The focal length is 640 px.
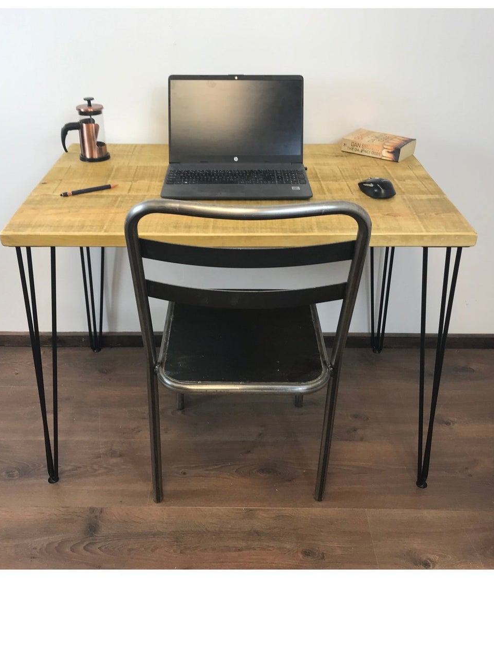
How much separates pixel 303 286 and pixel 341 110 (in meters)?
0.60

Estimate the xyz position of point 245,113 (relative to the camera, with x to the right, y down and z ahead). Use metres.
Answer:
(0.00, -0.58, 1.67)

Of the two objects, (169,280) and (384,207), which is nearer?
(384,207)

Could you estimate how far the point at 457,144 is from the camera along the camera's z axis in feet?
6.28

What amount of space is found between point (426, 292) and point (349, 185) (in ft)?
1.91

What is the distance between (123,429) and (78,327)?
0.51 meters

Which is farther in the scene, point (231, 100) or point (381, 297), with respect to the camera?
point (381, 297)

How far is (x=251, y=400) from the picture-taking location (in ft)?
6.58

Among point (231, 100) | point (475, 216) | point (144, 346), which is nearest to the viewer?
point (144, 346)

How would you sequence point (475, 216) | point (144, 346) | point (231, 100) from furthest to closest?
1. point (475, 216)
2. point (231, 100)
3. point (144, 346)

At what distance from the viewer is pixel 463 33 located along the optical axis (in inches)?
68.9

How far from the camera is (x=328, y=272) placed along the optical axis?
2095mm

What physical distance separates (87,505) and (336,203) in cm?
104

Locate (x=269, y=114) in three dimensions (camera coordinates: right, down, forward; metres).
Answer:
(0.06, -0.57, 1.67)

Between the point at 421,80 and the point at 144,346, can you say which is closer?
the point at 144,346

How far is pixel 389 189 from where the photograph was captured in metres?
1.53

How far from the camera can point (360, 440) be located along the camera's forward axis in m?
1.86

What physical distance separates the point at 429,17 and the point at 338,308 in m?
0.95

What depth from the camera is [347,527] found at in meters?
1.60

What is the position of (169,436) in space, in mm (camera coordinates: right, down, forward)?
(-225, 312, 1871)

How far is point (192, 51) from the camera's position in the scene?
175 centimetres

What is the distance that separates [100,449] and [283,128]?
1.02m

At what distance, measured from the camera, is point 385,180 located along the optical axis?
5.04 ft
